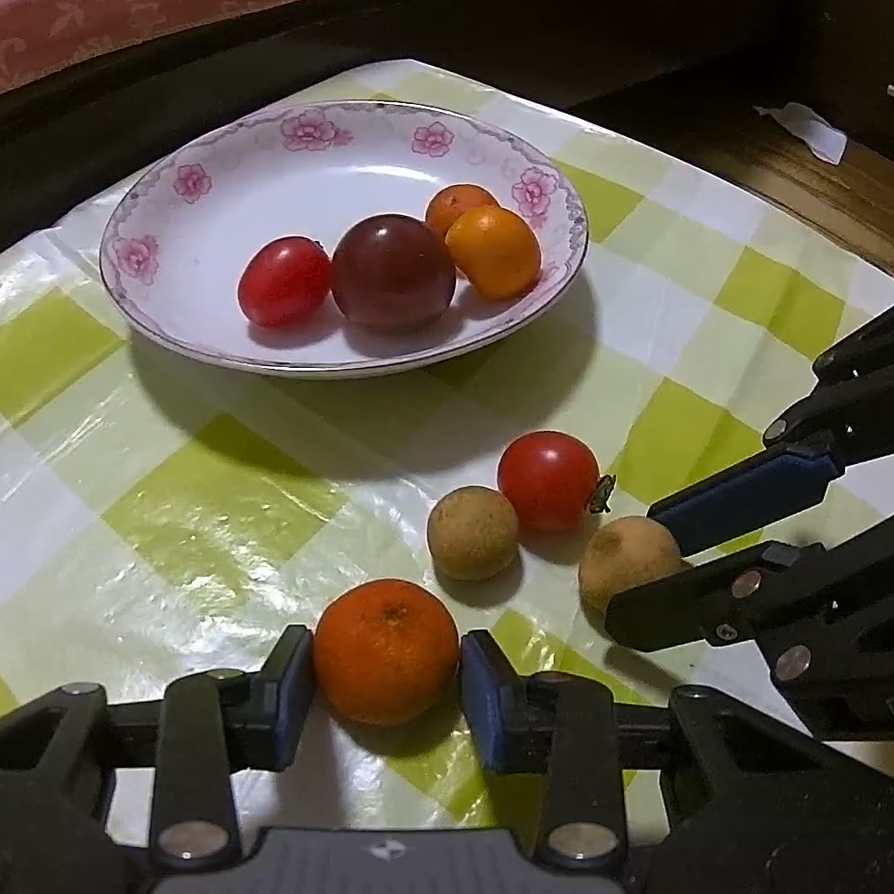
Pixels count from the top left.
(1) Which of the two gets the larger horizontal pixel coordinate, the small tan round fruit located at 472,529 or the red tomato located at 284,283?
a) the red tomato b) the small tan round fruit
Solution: b
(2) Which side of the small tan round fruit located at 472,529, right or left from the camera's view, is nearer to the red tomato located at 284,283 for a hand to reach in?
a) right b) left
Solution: b
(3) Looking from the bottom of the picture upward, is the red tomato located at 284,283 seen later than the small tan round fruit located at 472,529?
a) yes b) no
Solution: a
